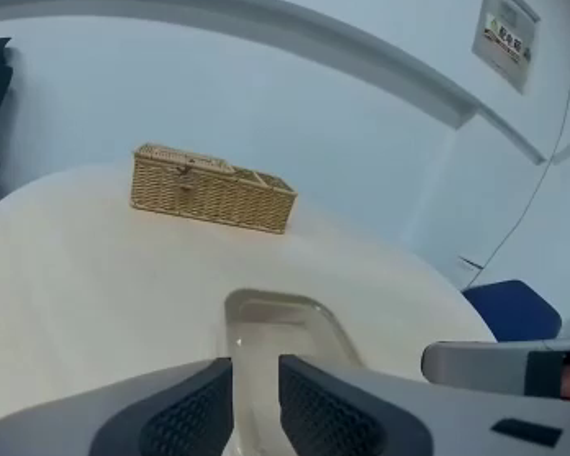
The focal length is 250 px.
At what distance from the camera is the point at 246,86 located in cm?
103.2

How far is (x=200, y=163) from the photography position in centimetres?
40.2

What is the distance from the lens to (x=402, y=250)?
0.732 meters

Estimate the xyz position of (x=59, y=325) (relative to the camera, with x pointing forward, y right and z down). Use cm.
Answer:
(14.6, -18.5, 8.1)

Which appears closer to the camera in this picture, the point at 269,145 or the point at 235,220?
the point at 235,220

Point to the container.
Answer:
[279,325]

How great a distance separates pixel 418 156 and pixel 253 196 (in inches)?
45.64

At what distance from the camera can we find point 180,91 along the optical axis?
99.9 cm

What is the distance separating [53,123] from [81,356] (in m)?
1.501

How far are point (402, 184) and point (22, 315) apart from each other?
4.860 ft

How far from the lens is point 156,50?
904 millimetres

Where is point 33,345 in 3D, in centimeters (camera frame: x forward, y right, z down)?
(11.9, -19.0, 9.0)

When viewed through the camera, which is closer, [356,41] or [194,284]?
[194,284]

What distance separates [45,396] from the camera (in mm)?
96

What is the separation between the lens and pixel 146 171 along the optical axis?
1.178ft

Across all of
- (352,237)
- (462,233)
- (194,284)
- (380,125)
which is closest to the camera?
(194,284)

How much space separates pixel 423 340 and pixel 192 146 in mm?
1158

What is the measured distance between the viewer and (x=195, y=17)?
874 millimetres
